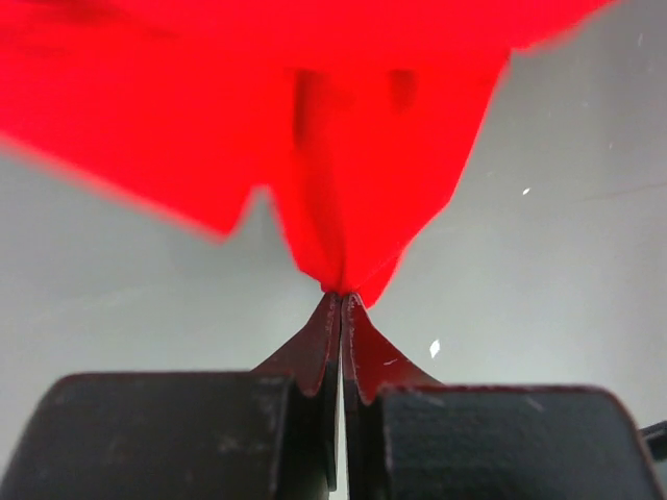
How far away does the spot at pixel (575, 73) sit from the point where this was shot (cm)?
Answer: 18.2 centimeters
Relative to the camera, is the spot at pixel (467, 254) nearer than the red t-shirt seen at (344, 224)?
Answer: no
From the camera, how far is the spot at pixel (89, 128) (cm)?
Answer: 14.5 centimeters
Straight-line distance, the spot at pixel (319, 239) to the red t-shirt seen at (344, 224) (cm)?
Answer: 1.2 centimeters
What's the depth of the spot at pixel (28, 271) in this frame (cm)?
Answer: 15.7 centimeters
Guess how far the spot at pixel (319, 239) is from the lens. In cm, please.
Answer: 17.3 centimeters
